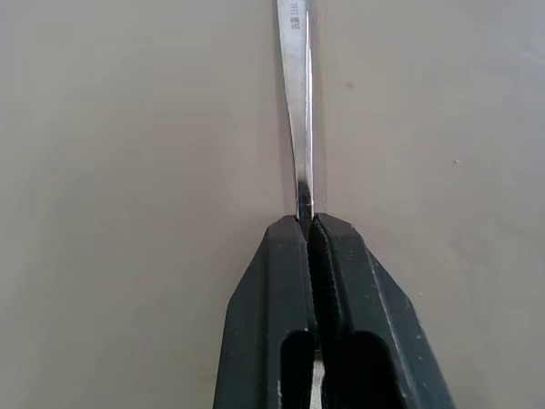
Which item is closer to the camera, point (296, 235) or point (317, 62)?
point (296, 235)

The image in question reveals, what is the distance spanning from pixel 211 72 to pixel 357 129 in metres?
0.050

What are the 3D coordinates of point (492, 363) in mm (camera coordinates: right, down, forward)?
(55, 40, 89)

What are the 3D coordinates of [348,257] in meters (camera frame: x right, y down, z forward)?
(0.015, 0.011, 0.072)

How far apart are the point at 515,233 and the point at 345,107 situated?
0.196ft

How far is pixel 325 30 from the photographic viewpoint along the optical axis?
117 millimetres

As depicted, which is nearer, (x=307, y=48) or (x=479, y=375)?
(x=479, y=375)

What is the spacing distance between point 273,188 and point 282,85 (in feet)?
0.110

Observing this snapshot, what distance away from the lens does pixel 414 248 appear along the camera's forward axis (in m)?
0.099

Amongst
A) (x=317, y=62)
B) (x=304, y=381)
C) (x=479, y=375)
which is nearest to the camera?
(x=304, y=381)

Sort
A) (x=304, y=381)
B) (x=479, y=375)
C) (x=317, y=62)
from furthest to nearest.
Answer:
(x=317, y=62) → (x=479, y=375) → (x=304, y=381)

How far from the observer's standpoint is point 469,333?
0.303ft

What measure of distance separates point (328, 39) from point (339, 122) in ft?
0.096

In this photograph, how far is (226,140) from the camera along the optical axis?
111mm

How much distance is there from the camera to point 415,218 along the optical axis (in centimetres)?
10.2

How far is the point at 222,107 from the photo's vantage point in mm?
114

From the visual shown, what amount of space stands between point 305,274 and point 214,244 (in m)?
0.042

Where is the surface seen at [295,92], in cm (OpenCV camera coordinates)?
(0.7, -3.5, 11.3)

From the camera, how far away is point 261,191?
0.107m

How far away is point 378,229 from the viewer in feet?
0.333

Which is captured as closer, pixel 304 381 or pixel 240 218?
pixel 304 381

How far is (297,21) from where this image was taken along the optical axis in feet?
0.386
